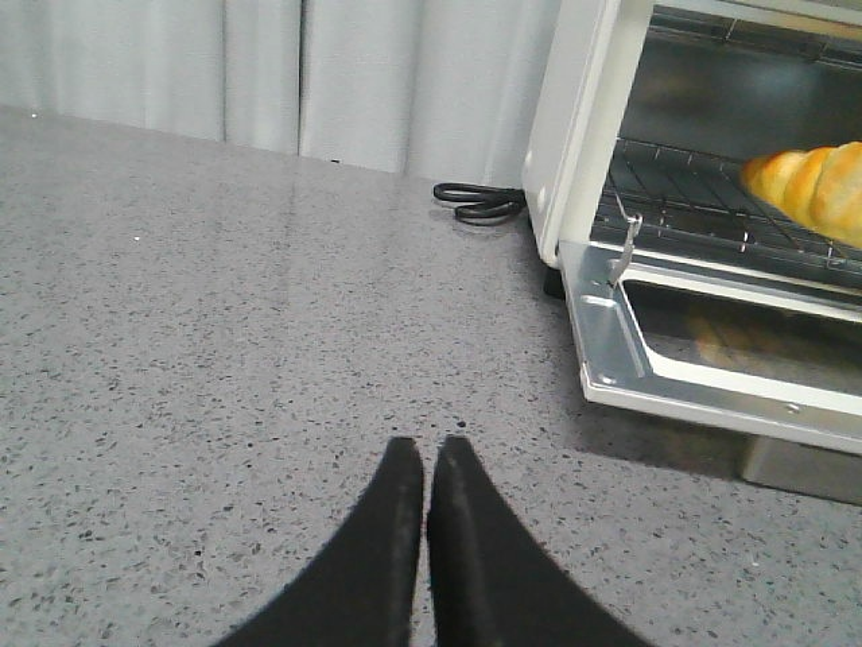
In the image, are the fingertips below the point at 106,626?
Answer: no
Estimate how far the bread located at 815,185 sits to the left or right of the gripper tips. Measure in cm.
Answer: right 21.4
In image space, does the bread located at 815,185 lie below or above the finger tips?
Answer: above
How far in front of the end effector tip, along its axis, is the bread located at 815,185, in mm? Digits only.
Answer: 265
